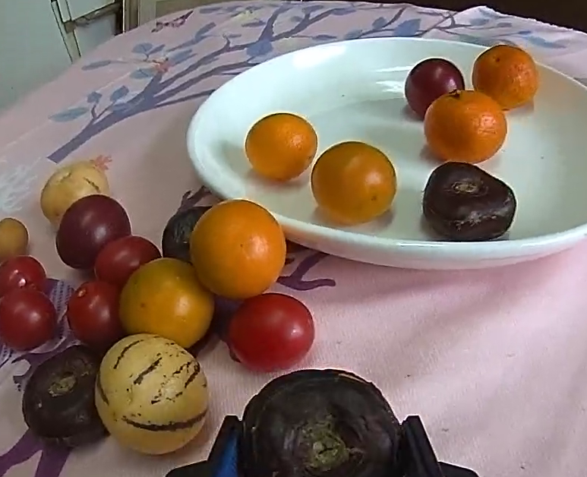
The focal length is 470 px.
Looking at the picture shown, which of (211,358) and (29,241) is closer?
(211,358)

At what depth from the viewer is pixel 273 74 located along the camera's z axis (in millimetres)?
323

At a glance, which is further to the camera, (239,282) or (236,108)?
(236,108)

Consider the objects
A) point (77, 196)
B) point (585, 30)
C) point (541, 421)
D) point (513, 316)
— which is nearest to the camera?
point (541, 421)

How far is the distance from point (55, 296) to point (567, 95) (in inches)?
13.25

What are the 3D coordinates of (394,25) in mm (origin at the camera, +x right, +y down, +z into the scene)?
(103, -233, 460)

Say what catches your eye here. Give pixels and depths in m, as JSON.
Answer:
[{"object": "dark fruit", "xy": [321, 450], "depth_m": 0.099}]

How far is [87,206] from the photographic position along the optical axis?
213 mm

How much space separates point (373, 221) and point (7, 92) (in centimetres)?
137.4

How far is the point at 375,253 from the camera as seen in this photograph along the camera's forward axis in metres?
0.166

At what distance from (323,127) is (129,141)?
0.147 meters

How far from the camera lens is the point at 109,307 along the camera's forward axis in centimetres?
17.5

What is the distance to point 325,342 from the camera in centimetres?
17.7

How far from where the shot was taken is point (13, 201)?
1.002 feet

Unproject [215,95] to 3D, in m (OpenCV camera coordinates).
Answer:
(-0.050, -0.092, 0.288)

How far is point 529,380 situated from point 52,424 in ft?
0.579

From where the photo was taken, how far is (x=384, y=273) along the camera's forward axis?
0.654 ft

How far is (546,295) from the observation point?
0.177 meters
